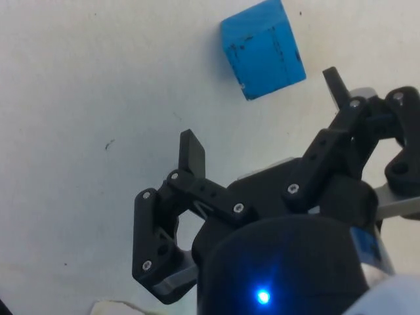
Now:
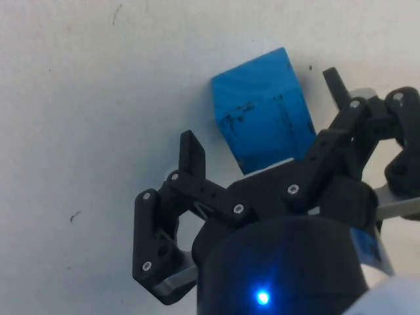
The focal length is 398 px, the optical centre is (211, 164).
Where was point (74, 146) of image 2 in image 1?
[111, 81]
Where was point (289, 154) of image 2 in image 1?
[281, 79]
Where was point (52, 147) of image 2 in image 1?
[93, 82]
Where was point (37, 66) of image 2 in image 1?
[85, 11]
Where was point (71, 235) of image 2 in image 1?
[105, 162]
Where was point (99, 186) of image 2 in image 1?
[129, 117]
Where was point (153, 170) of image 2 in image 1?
[173, 105]
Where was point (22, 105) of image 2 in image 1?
[72, 44]
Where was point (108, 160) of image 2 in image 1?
[137, 94]
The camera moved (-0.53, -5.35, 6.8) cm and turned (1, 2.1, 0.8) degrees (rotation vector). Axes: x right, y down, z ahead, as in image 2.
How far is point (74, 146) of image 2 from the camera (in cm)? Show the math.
Same point in image 1: (111, 81)
Lens distortion: small
Without the rotation = (111, 81) rotated by (-1, -2.1, -0.8) degrees = (95, 89)
Disparity in y = 89 - 146 = -57 px
Pixels from centre = 89 - 164 = -75 px
Depth = (focal length · move down - pixels from centre · move ahead) / disparity = (398 · (-5.35) - (-75) · 6.8) / (-57) = (-2129.3 - (-510)) / (-57) = -1619.3 / (-57) = 28.4 cm
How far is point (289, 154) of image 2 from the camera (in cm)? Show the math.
Same point in image 1: (281, 79)
Lens distortion: small
Without the rotation = (281, 79) rotated by (-1, -2.1, -0.8) degrees = (265, 86)
Disparity in y = 86 - 154 = -68 px
Pixels from centre = 86 - 164 = -78 px
Depth = (focal length · move down - pixels from centre · move ahead) / disparity = (398 · (-5.35) - (-78) · 6.8) / (-68) = (-2129.3 - (-530.4)) / (-68) = -1598.9 / (-68) = 23.5 cm
